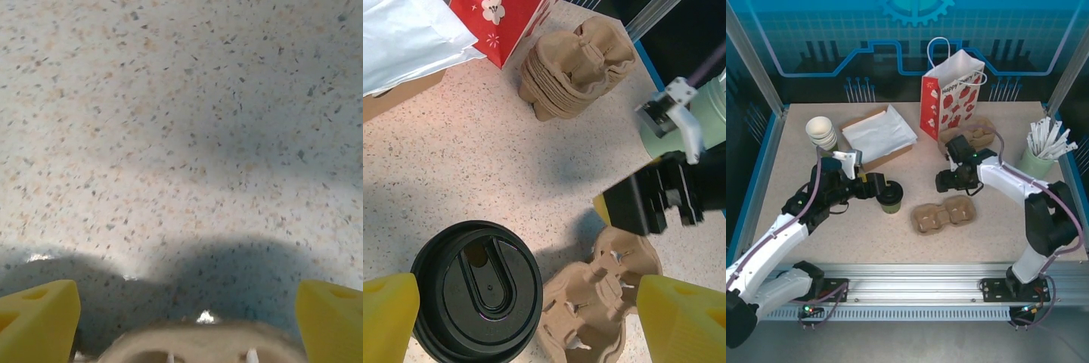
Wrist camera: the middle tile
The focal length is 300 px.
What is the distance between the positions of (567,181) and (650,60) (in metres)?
0.581

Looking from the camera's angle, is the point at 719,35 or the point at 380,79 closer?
the point at 380,79

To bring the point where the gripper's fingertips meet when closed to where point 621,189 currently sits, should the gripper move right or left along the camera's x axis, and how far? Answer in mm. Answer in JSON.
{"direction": "right", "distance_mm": 76}

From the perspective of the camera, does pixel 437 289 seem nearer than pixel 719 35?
Yes

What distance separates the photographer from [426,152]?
0.314 metres

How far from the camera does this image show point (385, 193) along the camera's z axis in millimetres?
272

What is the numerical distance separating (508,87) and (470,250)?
314 millimetres

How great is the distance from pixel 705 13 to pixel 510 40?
0.556 metres

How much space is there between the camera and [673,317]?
2.94 inches

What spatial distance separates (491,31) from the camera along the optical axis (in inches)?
16.17

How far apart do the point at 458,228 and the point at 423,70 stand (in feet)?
0.572

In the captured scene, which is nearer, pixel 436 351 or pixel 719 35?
pixel 436 351

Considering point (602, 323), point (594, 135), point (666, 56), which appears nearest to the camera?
point (602, 323)

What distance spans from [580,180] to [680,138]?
0.225 metres

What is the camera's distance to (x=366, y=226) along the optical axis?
25.1 centimetres

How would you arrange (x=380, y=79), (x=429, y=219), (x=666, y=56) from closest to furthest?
(x=380, y=79)
(x=429, y=219)
(x=666, y=56)

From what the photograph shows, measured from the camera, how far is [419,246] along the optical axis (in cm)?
27.1

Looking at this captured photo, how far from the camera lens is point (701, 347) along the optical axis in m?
0.064

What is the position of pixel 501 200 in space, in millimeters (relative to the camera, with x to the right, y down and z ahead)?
(-51, 22, 347)

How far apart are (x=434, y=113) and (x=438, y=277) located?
239 mm

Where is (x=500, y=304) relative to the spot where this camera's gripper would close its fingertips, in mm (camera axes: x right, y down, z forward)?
(-21, 39, 81)

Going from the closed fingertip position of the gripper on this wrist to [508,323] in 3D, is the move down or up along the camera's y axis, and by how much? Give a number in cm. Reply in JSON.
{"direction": "down", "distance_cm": 4.9}

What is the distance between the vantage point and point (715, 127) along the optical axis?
503 mm

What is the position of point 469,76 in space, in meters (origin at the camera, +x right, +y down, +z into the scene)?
(-0.103, -0.143, 0.395)

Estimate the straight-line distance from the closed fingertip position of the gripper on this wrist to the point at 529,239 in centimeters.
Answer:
25.7

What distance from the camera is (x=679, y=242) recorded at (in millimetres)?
526

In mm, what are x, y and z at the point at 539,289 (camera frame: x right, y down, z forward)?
(-3, 70, 191)
